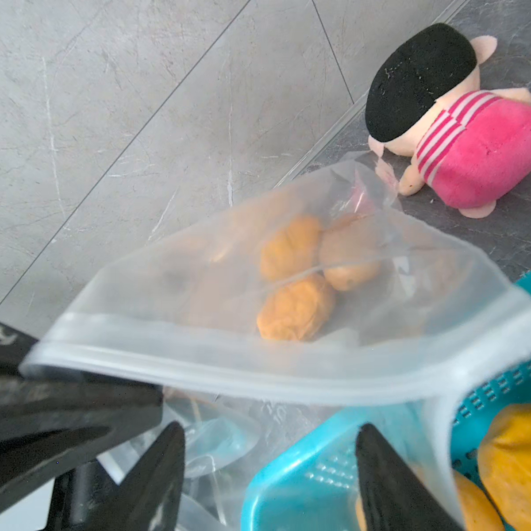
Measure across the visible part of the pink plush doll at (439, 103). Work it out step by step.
True size ≈ 17.1 cm
Edge pixels: (401, 45), (501, 196)
Size in pixels = √((501 − 401)² + (196 − 45)²) = 181 px
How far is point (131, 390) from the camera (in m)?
0.098
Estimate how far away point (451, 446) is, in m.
0.227
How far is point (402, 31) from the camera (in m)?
0.460
